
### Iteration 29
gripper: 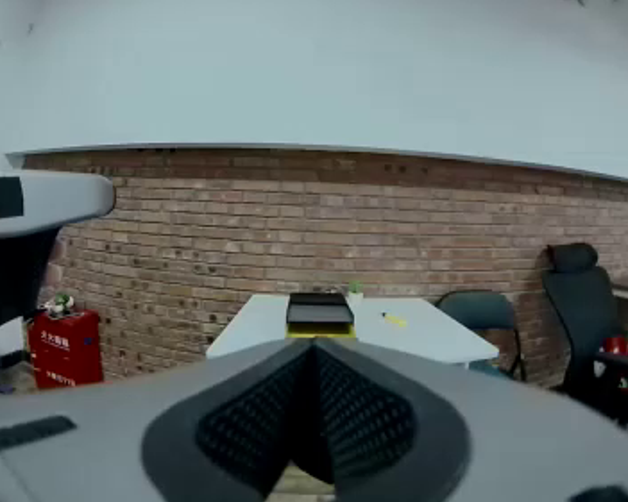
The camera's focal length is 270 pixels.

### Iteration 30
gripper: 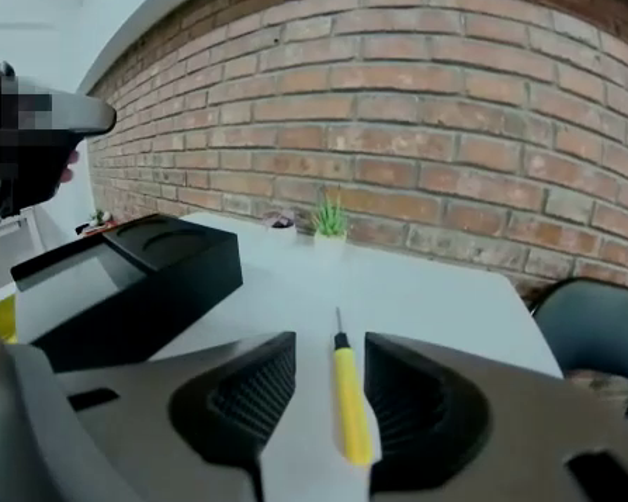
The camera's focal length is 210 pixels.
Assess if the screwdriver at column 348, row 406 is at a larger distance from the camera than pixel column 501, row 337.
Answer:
no
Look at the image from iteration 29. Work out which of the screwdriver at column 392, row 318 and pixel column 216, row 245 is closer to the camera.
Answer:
the screwdriver at column 392, row 318
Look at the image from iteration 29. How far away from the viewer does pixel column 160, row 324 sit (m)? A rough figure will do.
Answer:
1.3 meters
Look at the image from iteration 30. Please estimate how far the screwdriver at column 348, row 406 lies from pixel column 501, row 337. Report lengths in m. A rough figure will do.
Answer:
0.2 meters
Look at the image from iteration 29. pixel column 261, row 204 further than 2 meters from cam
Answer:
no
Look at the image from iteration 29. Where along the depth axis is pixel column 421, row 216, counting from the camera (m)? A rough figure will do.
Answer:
1.2 meters
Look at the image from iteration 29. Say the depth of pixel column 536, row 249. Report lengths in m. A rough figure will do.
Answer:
1.2 meters
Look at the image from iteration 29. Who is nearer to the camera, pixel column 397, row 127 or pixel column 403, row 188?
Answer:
pixel column 397, row 127
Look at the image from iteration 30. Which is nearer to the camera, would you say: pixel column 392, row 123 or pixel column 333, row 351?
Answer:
pixel column 333, row 351
